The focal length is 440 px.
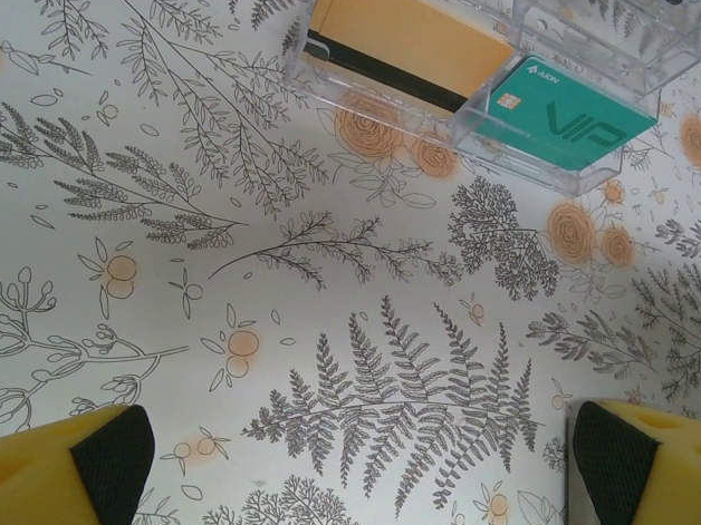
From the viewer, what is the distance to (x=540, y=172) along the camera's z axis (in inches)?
10.56

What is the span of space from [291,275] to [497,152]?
0.15 m

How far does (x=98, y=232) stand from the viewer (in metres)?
0.17

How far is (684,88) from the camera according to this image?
348 millimetres

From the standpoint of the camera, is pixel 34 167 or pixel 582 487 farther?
pixel 582 487

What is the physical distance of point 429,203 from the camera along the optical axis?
23.6cm

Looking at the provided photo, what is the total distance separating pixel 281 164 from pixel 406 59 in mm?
81

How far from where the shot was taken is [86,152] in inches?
7.00

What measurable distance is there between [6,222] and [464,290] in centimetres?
20.7

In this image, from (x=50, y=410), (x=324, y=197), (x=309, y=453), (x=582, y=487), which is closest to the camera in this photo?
(x=50, y=410)

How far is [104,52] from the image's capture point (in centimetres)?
18.7

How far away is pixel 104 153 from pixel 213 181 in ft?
0.15

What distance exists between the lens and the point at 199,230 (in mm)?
189

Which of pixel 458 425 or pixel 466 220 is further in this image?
pixel 466 220

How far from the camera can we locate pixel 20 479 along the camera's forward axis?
6.3 centimetres

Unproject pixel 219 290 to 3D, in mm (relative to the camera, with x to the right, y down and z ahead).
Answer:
(-57, 12, 188)

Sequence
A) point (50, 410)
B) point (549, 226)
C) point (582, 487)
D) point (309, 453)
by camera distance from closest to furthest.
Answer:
point (50, 410) → point (309, 453) → point (582, 487) → point (549, 226)

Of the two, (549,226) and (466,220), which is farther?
(549,226)

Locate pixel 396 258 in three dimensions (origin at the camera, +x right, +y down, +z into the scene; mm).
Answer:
(24, -2, 223)

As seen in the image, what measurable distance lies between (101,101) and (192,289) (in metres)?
0.09

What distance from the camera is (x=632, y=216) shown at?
0.30 metres

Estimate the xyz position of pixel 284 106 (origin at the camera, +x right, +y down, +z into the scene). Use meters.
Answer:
(-0.033, -0.077, 0.214)

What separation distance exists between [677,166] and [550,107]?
171 mm
